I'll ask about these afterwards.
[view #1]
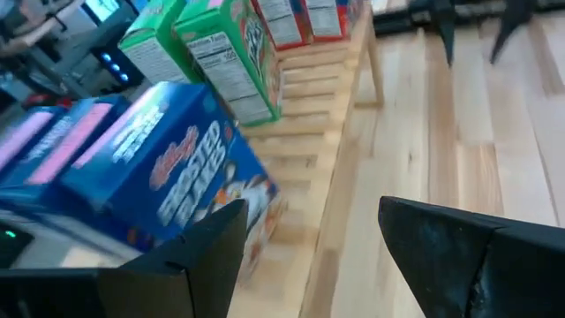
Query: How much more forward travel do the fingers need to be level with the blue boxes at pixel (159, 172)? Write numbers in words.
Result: three centimetres
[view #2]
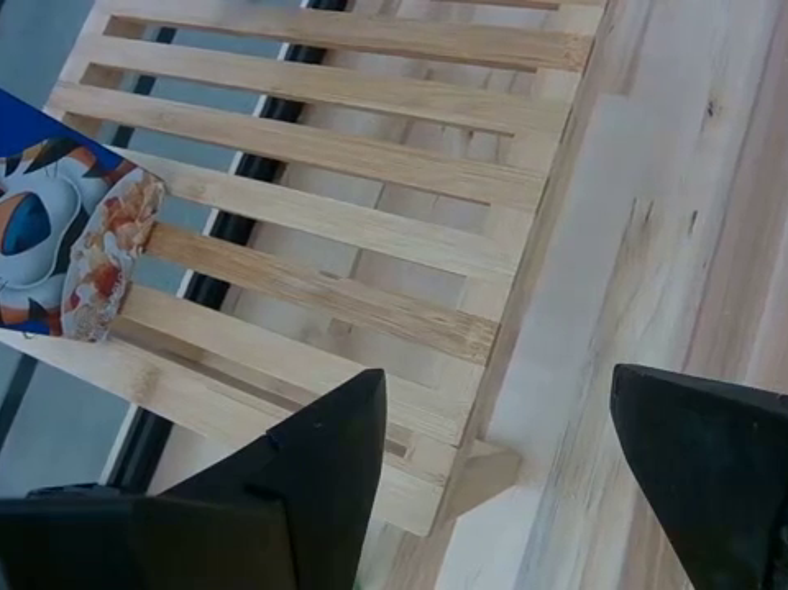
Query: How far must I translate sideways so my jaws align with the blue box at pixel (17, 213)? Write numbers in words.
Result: fifteen centimetres to the left
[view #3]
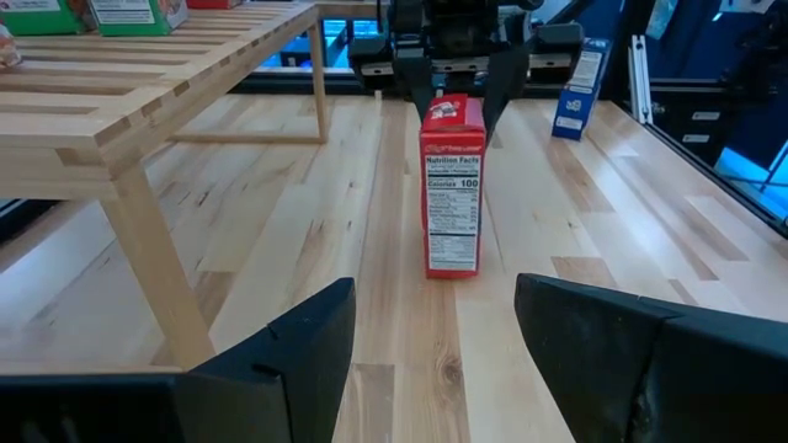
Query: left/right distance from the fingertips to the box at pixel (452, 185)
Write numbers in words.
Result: three centimetres to the right
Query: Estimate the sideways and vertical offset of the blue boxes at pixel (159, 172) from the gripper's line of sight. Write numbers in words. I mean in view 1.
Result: seven centimetres to the left; zero centimetres up
